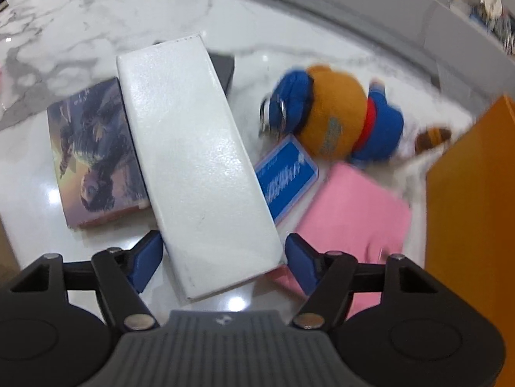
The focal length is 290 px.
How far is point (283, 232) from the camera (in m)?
0.19
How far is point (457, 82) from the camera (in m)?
1.06
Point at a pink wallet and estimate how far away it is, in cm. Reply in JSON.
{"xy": [354, 214], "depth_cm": 17.9}
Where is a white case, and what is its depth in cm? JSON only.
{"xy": [197, 164], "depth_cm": 13.9}
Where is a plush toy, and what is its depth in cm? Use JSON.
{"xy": [334, 127], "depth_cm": 18.6}
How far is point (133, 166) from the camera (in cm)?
16.2
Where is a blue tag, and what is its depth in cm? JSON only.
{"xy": [286, 176], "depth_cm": 19.8}
